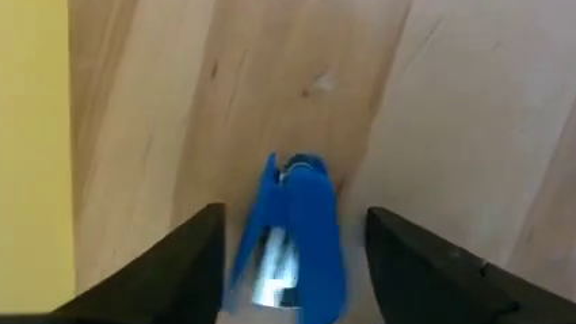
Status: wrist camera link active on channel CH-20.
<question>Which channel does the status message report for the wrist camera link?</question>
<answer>CH-20</answer>
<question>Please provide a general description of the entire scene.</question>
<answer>The photo looks down at a light brown wooden surface, with a small blue object with a shiny metallic part near the lower centre. Dark gripper fingers are visible on either side of the blue object. A flat yellow area occupies the left edge of the view.</answer>
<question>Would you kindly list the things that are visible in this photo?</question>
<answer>Blue and metallic object, yellow item, wooden surface, gripper fingers</answer>
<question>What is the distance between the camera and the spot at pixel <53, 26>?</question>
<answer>9.9 cm</answer>
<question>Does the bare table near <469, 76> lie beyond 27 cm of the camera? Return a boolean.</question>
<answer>False</answer>
